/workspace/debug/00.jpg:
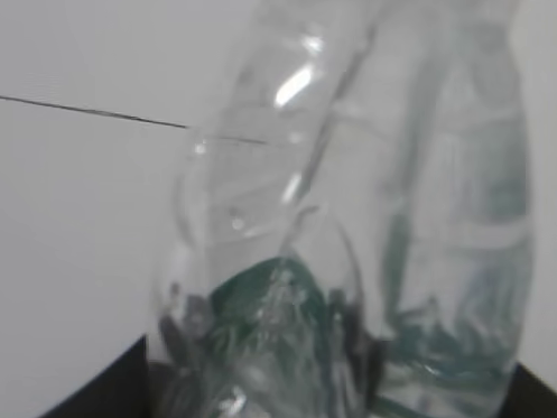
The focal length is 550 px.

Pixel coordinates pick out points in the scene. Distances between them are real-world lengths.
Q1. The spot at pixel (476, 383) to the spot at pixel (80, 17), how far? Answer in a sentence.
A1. My estimate is 9.3 inches.

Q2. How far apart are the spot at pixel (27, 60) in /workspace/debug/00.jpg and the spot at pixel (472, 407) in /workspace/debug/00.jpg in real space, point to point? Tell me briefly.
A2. Around 9.3 inches, point to point.

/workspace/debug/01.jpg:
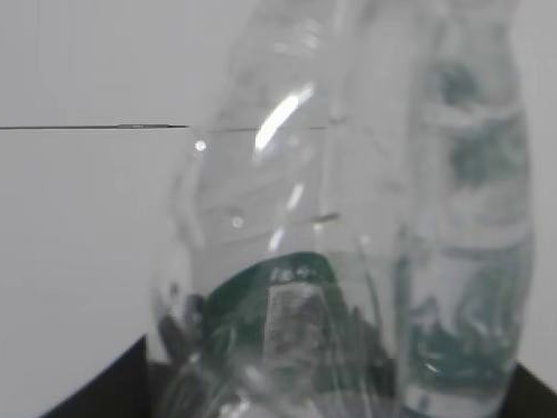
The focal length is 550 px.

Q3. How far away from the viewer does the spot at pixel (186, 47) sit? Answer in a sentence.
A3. It's about 10.4 inches away.

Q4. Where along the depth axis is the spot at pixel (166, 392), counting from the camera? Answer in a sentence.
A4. Its depth is about 3.5 inches.

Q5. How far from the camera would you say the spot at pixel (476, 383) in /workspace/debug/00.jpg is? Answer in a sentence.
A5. The camera is 3.5 inches from the spot at pixel (476, 383) in /workspace/debug/00.jpg.

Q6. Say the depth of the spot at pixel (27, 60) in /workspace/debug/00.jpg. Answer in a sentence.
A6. Its depth is about 9.8 inches.

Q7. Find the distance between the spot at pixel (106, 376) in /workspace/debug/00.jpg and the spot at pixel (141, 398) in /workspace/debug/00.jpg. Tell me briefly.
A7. approx 0.4 inches

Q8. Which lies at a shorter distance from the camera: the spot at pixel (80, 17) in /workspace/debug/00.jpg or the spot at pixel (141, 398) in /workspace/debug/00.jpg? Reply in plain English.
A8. The spot at pixel (141, 398) in /workspace/debug/00.jpg, by the look of it.

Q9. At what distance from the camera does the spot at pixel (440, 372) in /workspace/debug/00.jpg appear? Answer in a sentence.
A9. It's roughly 4.1 inches from the lens.

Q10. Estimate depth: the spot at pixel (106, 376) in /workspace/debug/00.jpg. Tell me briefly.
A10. Somewhere near 3.5 inches.

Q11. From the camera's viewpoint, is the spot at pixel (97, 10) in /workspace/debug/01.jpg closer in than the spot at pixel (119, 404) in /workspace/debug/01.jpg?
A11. Nope.

